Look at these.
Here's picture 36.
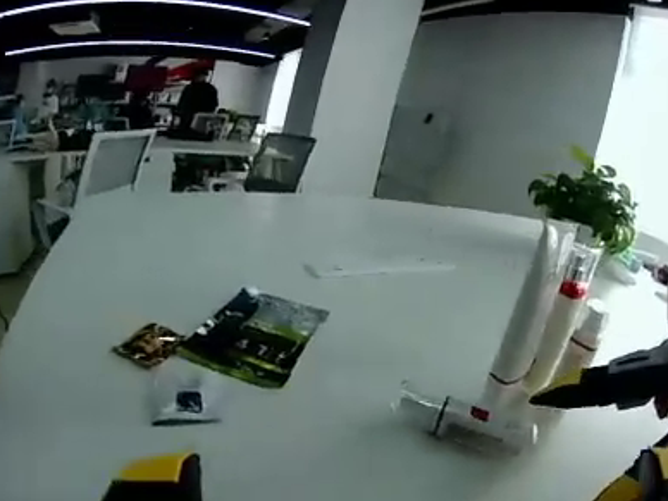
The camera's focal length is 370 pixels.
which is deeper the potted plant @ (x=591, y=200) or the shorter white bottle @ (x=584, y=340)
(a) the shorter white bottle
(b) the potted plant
b
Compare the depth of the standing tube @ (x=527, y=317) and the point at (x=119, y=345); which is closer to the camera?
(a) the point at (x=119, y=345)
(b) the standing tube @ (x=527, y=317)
b
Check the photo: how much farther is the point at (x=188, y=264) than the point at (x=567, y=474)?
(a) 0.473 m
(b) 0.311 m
b
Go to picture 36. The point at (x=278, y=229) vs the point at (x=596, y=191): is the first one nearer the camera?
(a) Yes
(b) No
a
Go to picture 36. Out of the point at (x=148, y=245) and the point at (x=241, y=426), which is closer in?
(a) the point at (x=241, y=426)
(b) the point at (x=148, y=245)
a
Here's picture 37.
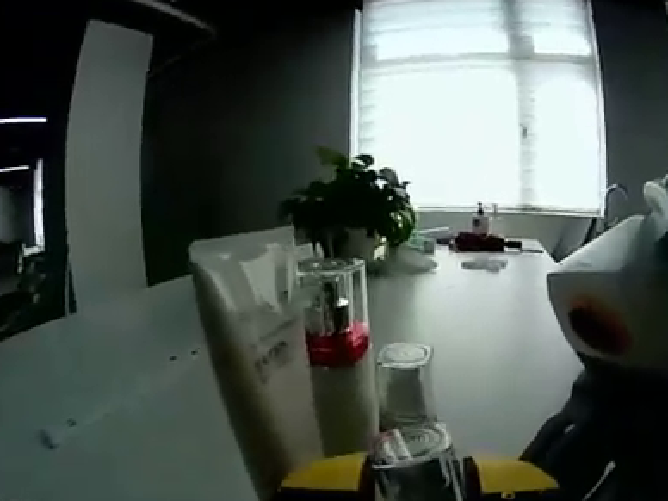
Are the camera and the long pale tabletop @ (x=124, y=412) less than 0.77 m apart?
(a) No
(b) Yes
b
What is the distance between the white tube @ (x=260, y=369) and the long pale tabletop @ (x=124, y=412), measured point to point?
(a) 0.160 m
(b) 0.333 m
b
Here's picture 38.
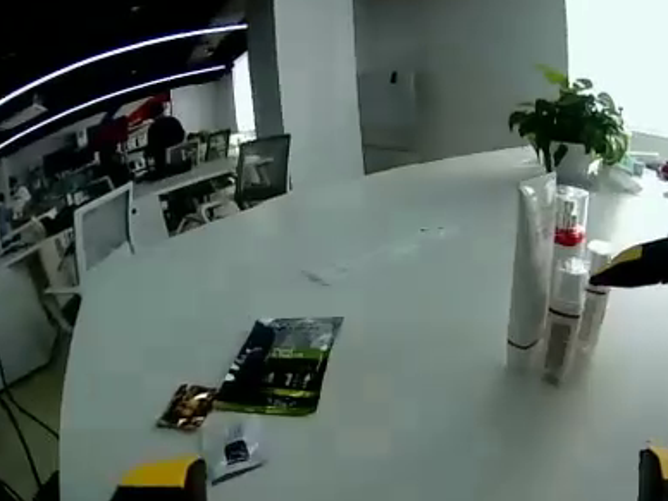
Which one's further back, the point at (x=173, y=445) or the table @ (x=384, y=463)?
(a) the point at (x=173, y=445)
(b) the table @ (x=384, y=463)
a
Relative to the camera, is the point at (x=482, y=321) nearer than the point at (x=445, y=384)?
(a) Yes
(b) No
b
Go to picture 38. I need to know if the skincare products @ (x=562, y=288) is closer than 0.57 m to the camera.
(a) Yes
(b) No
a
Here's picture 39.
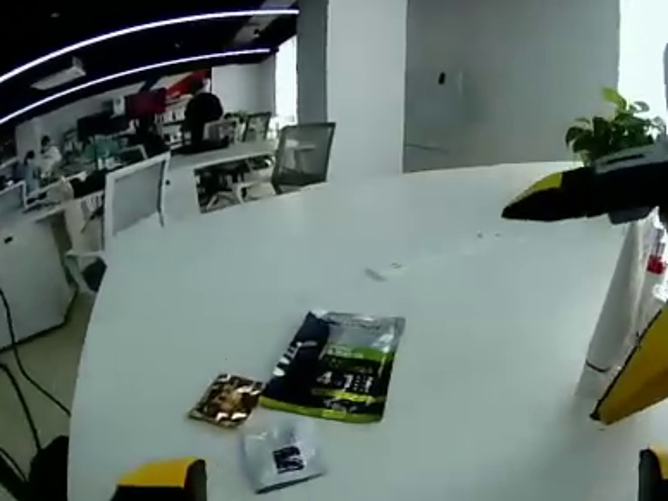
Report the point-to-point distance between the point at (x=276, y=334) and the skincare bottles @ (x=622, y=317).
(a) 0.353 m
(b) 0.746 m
a
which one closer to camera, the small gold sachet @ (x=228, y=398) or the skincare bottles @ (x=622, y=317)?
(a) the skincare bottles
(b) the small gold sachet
a
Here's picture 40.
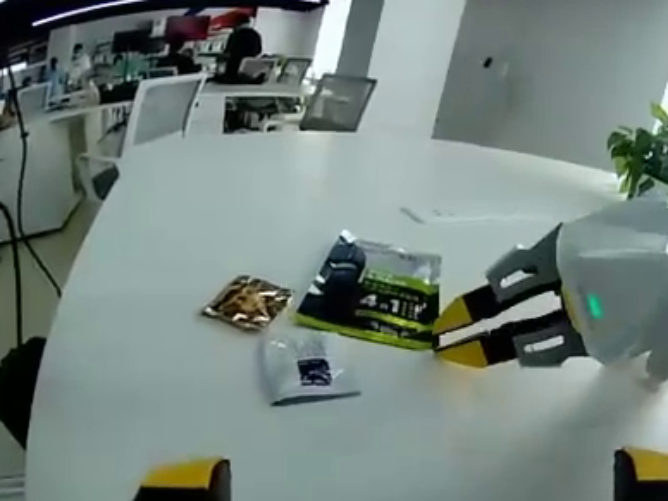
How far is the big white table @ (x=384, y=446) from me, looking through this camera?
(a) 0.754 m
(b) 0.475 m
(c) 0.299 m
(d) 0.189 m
d
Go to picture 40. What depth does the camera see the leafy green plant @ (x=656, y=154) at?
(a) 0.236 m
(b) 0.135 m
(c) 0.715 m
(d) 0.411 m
c
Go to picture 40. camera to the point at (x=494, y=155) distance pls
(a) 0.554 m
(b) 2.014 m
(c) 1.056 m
c
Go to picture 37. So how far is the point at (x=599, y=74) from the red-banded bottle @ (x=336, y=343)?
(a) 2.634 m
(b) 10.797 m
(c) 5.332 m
a
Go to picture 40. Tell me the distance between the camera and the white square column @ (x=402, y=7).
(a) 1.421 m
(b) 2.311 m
b
